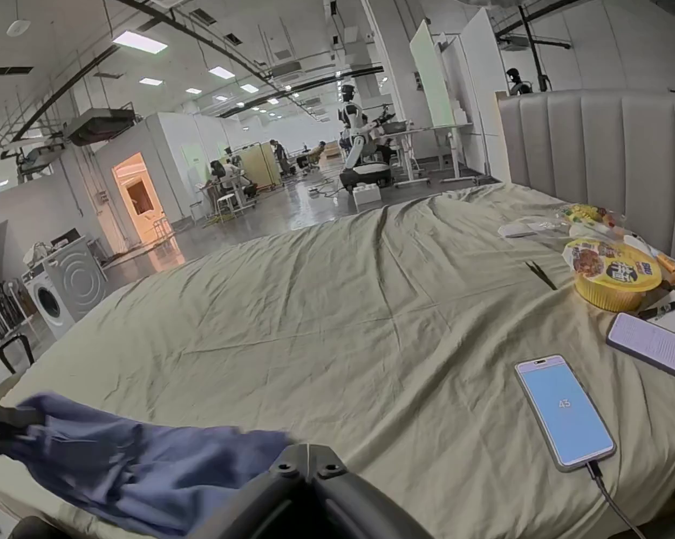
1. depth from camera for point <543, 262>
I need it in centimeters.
53.2 centimeters
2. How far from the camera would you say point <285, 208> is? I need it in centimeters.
499.0 centimeters
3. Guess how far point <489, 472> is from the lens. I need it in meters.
0.223 meters
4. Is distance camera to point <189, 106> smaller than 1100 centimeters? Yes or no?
Yes
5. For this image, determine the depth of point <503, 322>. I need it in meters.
0.415 meters
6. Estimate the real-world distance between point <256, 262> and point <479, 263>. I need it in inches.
26.0 inches
